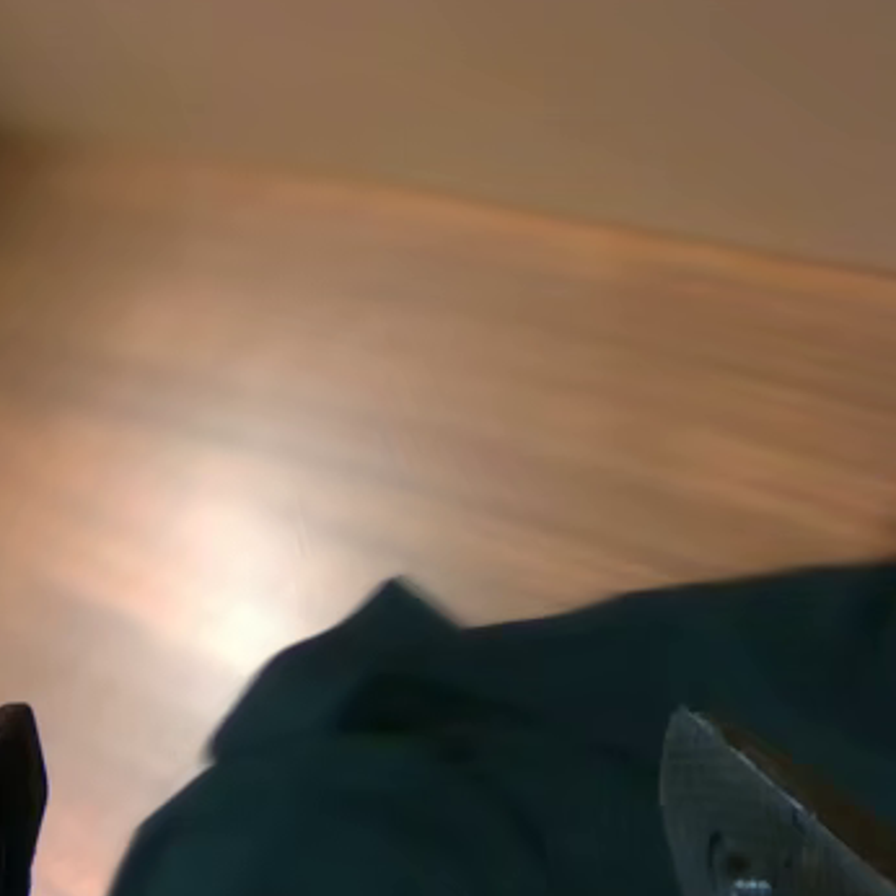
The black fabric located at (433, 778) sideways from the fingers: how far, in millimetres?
It's 32 mm to the right.
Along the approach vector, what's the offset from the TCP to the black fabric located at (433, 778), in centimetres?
Looks like 26.2 cm.
